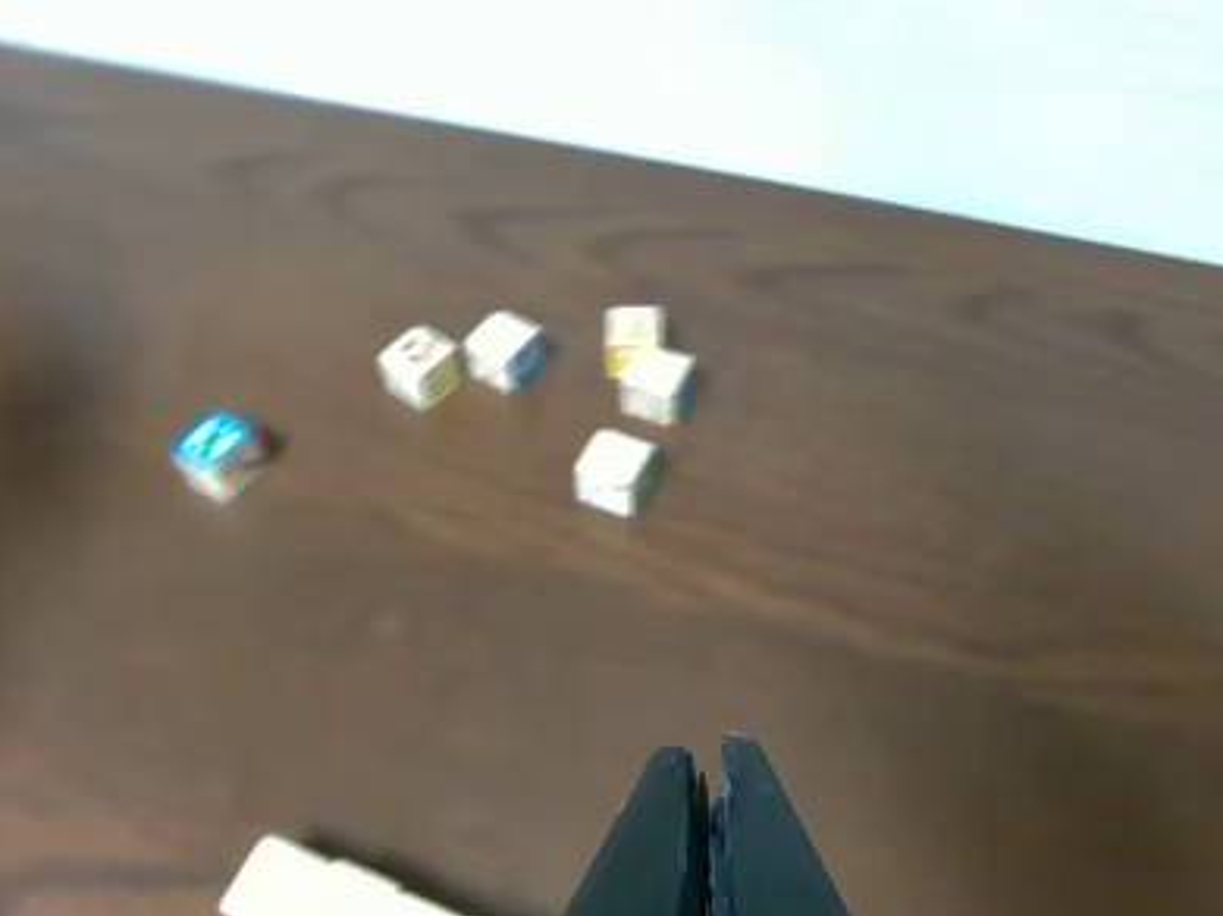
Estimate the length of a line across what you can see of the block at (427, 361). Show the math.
Actual size ≈ 4.4 cm
Opposite edges: (395, 395), (450, 339)
Apparent size = √((450 - 395)² + (395 - 339)²) = 78 px
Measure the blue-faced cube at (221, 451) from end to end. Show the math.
Actual size ≈ 4.4 cm
Opposite edges: (189, 484), (249, 424)
Apparent size = √((249 - 189)² + (484 - 424)²) = 85 px
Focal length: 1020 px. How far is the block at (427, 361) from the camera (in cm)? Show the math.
Distance from the camera = focal length × actual size / apparent size = 1020 × 4.4 / 78 = 57.5 cm
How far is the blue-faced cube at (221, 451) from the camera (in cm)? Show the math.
Distance from the camera = focal length × actual size / apparent size = 1020 × 4.4 / 85 = 52.8 cm
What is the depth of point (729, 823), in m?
0.08
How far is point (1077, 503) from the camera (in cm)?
54.8
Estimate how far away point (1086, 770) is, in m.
0.46
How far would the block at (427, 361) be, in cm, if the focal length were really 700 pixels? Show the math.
Distance from the camera = focal length × actual size / apparent size = 700 × 4.4 / 78 = 39.5 cm
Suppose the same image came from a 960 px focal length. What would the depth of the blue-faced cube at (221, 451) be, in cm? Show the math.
Distance from the camera = focal length × actual size / apparent size = 960 × 4.4 / 85 = 49.7 cm
